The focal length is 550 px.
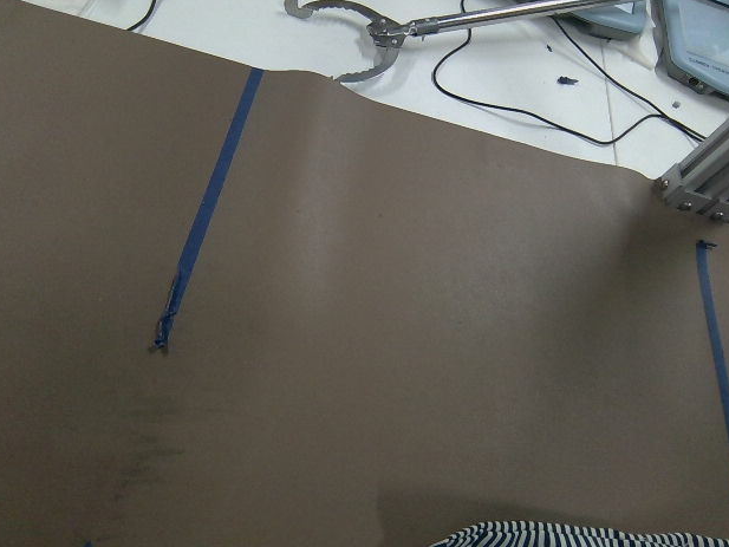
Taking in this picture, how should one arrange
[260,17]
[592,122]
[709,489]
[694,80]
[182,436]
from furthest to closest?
[694,80], [592,122], [260,17], [709,489], [182,436]

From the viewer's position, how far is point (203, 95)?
1.405ft

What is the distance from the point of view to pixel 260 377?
1.096ft

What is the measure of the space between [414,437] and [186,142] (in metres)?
0.263

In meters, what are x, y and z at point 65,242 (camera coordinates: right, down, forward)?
(-0.189, -0.019, 0.347)

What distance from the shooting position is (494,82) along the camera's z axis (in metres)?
0.679

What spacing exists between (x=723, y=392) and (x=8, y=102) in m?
0.559

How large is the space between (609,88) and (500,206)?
1.314ft

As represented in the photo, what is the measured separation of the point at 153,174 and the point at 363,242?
0.508 ft

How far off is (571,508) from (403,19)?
0.595 m

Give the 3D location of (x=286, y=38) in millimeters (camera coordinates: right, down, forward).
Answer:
(-89, -269, 630)

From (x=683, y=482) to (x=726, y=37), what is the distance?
0.720 metres

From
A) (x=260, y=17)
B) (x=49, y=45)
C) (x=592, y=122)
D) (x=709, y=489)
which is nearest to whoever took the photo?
(x=709, y=489)

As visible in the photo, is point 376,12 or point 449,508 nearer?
point 449,508

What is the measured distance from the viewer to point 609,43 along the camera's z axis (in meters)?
0.771

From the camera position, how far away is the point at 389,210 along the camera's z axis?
0.416m

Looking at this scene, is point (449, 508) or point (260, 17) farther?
point (260, 17)

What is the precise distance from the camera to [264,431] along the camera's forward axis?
319 mm

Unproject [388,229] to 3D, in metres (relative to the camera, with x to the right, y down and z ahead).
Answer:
(0.018, -0.032, 0.407)

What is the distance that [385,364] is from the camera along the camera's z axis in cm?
35.4

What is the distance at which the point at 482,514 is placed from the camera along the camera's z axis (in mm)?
320

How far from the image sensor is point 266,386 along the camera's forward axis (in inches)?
13.07

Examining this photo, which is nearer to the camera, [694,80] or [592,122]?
[592,122]
